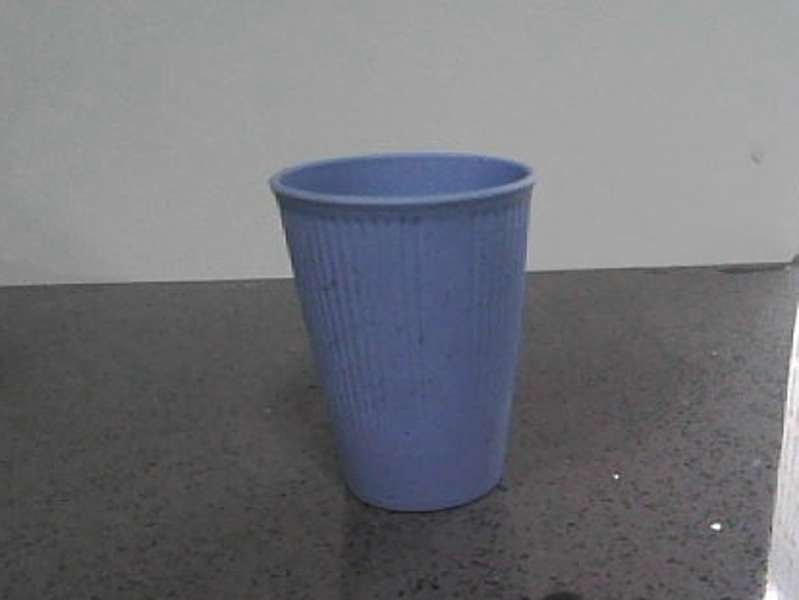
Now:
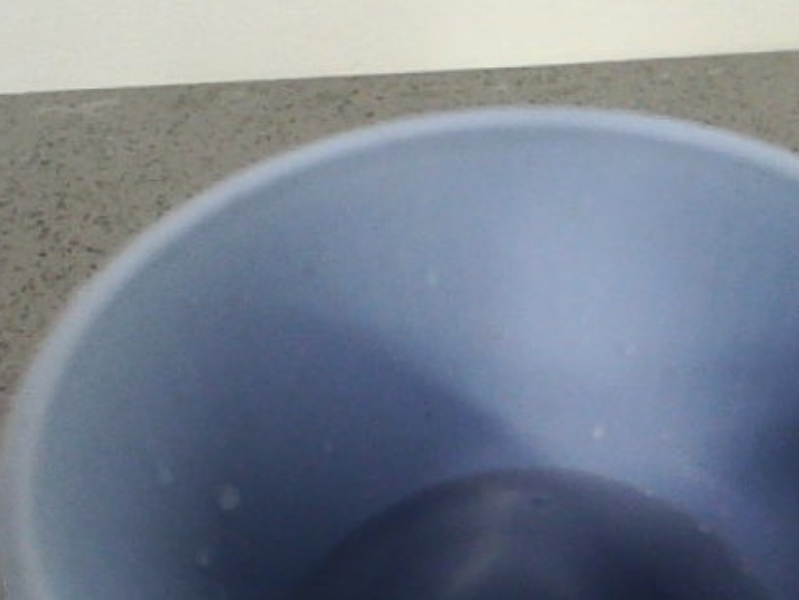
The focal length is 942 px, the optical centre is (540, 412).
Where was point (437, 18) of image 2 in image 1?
hidden
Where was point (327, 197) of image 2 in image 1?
[396, 162]
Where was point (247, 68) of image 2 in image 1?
hidden
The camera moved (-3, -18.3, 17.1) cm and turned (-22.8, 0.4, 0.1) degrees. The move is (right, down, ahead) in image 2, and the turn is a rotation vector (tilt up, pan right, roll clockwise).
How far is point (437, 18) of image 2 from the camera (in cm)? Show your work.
Match in image 1: hidden, so can't triangulate
Depth by eye ≈ 31.2 cm
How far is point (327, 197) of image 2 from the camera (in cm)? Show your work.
Match in image 1: (396, 162)
Lens distortion: small
With the camera's turn undone = (396, 162) rotated by (22.8, -0.4, -0.1) degrees = (356, -315)
Disparity in y = -315 - 197 = -512 px
Pixels from centre = -315 - 412 = -727 px
Depth = (focal length × move down - pixels from centre × move ahead) / disparity = (942 × (-18.3) - (-727) × 17.1) / (-512) = (-17238.6 - (-12431.7)) / (-512) = -4806.9 / (-512) = 9.4 cm
